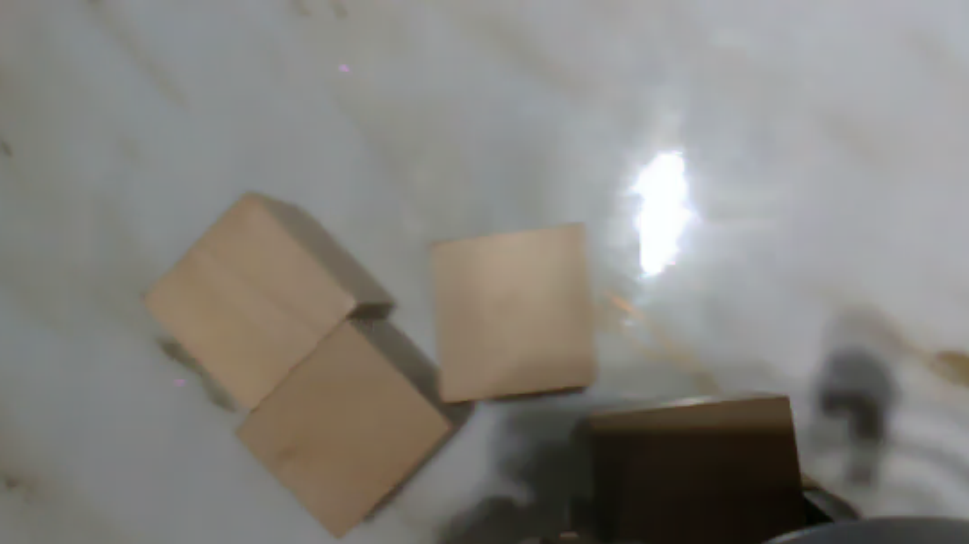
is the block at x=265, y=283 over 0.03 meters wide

Yes

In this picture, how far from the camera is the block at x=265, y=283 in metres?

I'd estimate 0.249 meters.

